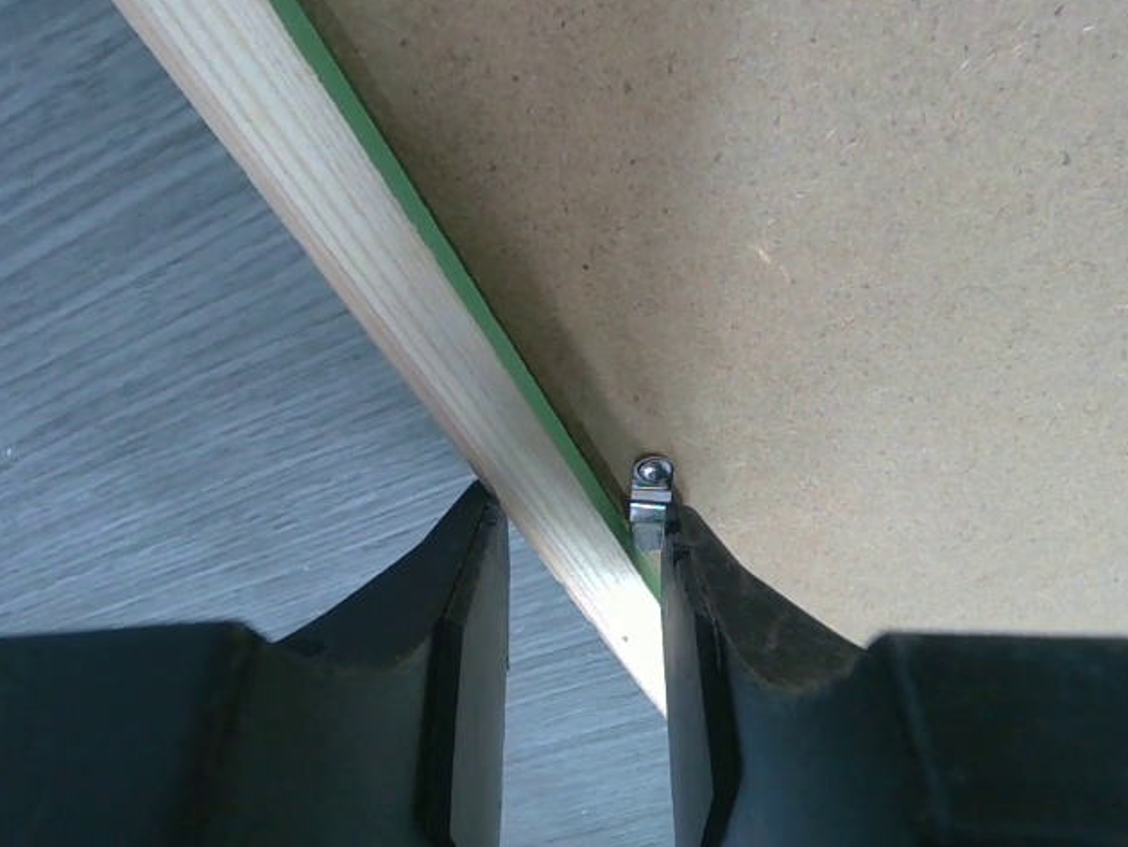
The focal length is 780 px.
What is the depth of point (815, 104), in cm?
10.8
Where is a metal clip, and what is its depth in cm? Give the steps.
Position in the image: (656, 466)
Edges: (646, 554), (654, 454)
Size in the image = sqrt((654 - 646)**2 + (554 - 454)**2) = 100 px
Physical size ~ 1.9 cm
Depth = focal length * physical size / size in the image = 780 * 1.9 / 100 = 14.8 cm
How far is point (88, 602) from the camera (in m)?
0.180
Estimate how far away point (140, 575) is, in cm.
17.4
